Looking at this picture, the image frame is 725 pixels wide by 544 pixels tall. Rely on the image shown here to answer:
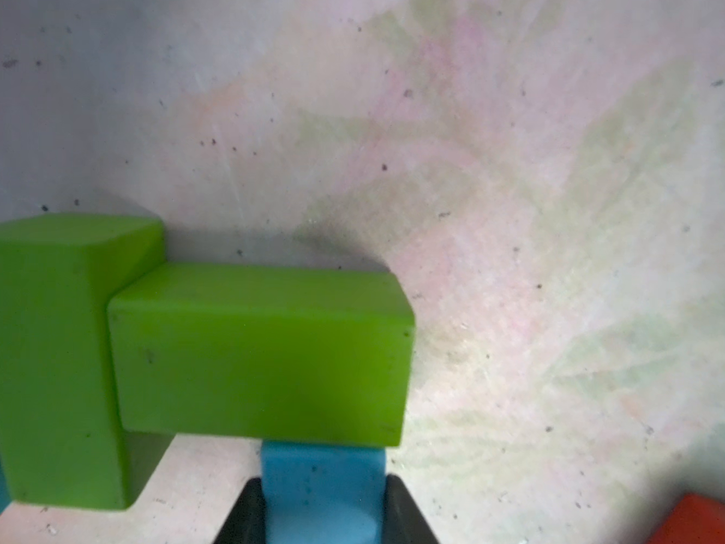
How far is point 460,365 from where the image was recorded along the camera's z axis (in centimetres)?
10.5

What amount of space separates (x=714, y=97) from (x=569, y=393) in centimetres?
7.4

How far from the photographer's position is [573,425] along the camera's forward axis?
0.114 meters

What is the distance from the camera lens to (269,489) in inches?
3.19

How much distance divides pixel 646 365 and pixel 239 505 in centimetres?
11.1

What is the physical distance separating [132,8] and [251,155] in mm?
37

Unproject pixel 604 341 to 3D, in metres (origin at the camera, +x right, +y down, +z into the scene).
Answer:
(0.064, 0.017, 0.106)

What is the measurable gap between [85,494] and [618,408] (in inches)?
5.47

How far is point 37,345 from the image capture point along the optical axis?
66 millimetres

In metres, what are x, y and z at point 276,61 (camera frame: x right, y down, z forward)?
(-0.019, -0.044, 0.079)

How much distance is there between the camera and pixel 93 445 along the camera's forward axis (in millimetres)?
72

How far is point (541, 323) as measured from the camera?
0.338 ft

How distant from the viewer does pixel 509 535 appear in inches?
4.96

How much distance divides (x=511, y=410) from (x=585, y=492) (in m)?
0.038

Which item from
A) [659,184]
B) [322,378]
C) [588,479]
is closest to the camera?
[322,378]

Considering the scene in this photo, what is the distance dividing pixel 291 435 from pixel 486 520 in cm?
8.4

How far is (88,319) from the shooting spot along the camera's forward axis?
65 millimetres

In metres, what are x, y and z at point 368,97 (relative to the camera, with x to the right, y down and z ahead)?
(0.001, -0.037, 0.083)

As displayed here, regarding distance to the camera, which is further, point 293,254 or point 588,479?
point 588,479

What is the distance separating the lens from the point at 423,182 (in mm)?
89

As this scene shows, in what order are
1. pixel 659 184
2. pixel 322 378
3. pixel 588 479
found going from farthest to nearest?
pixel 588 479 > pixel 659 184 > pixel 322 378

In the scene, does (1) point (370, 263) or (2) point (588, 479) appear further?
(2) point (588, 479)

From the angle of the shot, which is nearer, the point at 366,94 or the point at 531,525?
the point at 366,94
